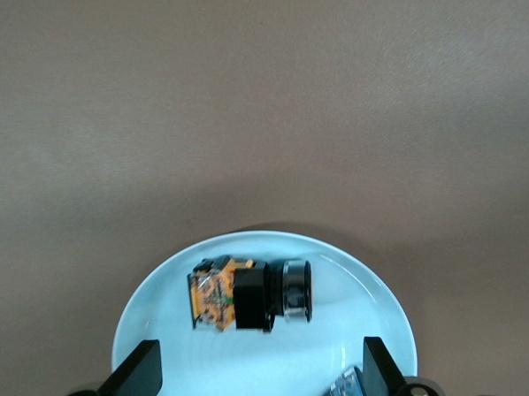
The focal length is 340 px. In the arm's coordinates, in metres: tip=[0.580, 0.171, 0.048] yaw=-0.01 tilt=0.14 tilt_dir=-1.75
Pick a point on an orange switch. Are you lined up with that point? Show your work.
Orange switch: pixel (249, 294)
Where the gripper would land: (267, 320)
Error right in the picture ~ -0.010 m
Error up in the picture ~ 0.015 m
Picture right, in the arm's axes = (cos(yaw), sin(yaw)) = (cos(-0.01), sin(-0.01)) = (1.000, -0.010)
Picture up, in the arm's axes = (-sin(yaw), cos(yaw)) = (0.010, 1.000)
Move = error right * picture right + error up * picture up = -0.010 * (1.000, -0.010) + 0.015 * (0.010, 1.000) = (-0.010, 0.015) m
New position = tip + move = (0.580, 0.171) + (-0.010, 0.015) = (0.570, 0.186) m
Length of the move = sqrt((-0.010)**2 + 0.015**2) = 0.018 m
Lined up (within 0.02 m)? 0.018 < 0.02, so yes
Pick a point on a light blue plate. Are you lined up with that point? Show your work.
Light blue plate: pixel (292, 379)
Where the gripper would land: (267, 320)
Error right in the picture ~ 0.012 m
Error up in the picture ~ -0.062 m
Picture right, in the arm's axes = (cos(yaw), sin(yaw)) = (cos(-0.01), sin(-0.01)) = (1.000, -0.010)
Picture up, in the arm's axes = (-sin(yaw), cos(yaw)) = (0.010, 1.000)
Move = error right * picture right + error up * picture up = 0.012 * (1.000, -0.010) + (-0.062) * (0.010, 1.000) = (0.011, -0.062) m
New position = tip + move = (0.580, 0.171) + (0.011, -0.062) = (0.591, 0.109) m
Length of the move = sqrt(0.011**2 + (-0.062)**2) = 0.063 m
Lined up (within 0.02 m)? 0.063 >= 0.02, so no
